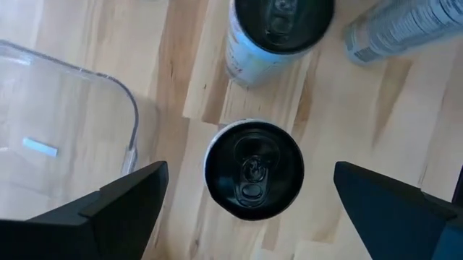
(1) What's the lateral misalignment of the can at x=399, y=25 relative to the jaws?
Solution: 12.7 centimetres to the right
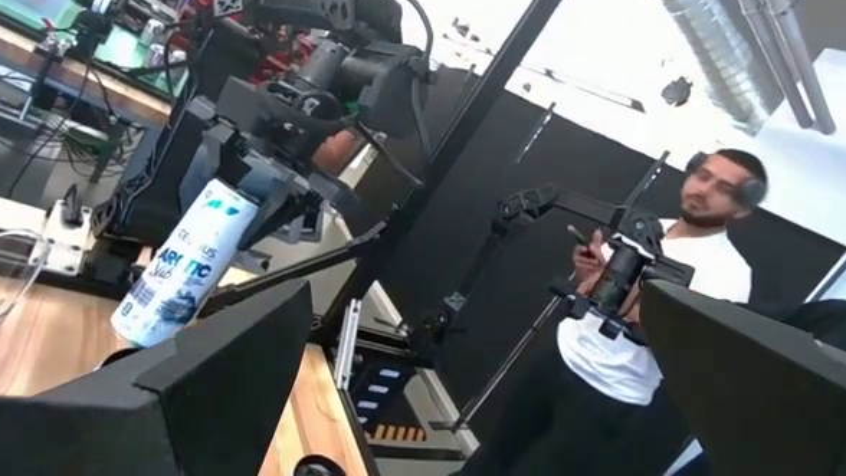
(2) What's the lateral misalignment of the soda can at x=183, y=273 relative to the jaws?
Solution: 23.3 centimetres to the left
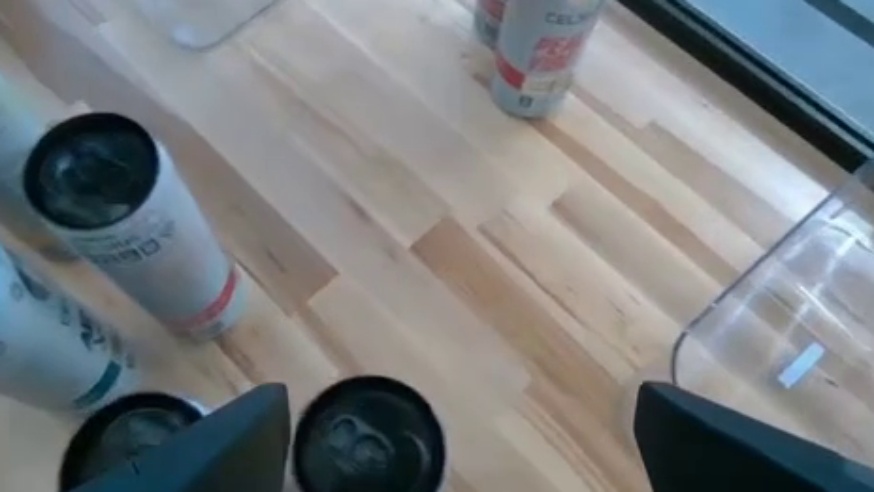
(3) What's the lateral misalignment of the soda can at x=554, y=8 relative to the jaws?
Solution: 7.0 centimetres to the right
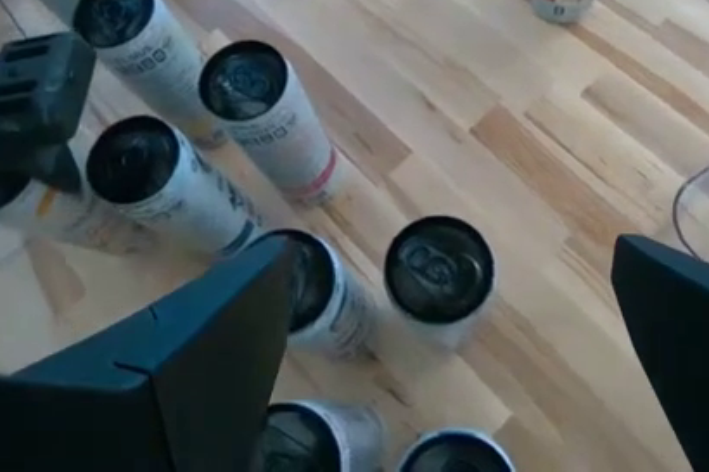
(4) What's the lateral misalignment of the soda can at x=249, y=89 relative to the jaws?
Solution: 10.4 centimetres to the left
